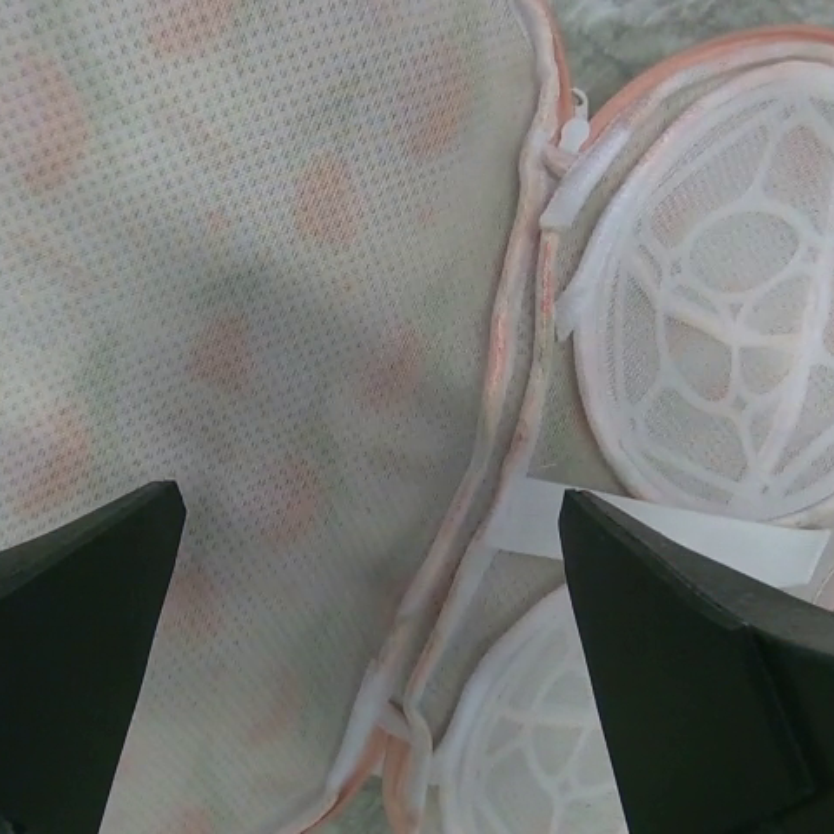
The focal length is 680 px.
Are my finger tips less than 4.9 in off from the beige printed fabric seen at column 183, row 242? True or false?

True

